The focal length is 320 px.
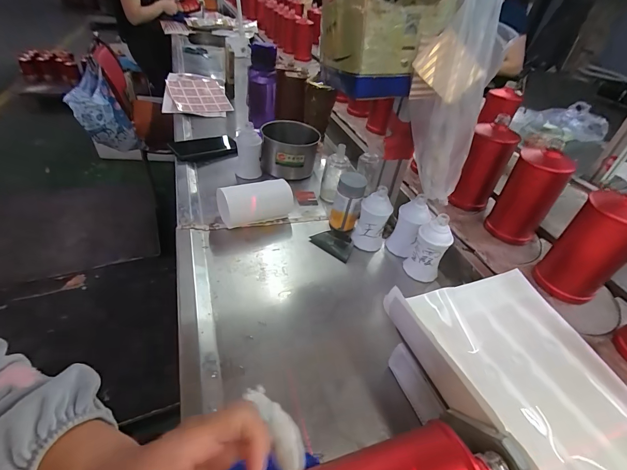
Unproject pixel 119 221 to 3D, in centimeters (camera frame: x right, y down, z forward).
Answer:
(-87.9, -6.0, 145.8)

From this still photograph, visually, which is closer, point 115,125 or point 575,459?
point 575,459

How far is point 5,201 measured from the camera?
5.103 feet

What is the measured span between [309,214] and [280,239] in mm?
94

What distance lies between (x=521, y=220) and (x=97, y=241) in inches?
61.06

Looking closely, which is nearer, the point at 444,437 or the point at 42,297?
the point at 444,437

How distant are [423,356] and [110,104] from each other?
1.281 metres

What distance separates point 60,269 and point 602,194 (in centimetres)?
156.6

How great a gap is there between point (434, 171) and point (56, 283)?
1.320 meters

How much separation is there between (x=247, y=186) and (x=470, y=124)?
380 mm

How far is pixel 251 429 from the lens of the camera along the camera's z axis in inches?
8.29

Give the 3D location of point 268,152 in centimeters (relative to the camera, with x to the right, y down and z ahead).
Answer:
(-10.2, -18.4, 72.2)

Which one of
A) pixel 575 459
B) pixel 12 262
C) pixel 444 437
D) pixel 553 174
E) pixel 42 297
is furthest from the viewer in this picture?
pixel 12 262

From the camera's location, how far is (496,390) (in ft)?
1.197

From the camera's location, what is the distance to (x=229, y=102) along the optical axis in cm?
101.4

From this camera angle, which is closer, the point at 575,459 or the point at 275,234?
the point at 575,459

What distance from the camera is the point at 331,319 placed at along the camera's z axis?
645mm

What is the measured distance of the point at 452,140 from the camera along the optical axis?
43.9 cm

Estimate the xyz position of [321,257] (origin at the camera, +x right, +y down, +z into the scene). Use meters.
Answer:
(0.014, 0.042, 0.598)

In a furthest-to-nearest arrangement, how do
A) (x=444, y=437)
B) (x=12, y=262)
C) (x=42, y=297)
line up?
(x=12, y=262) → (x=42, y=297) → (x=444, y=437)

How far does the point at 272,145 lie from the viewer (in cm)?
70.4

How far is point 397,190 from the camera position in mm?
639

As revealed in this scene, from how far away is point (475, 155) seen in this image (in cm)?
62.7
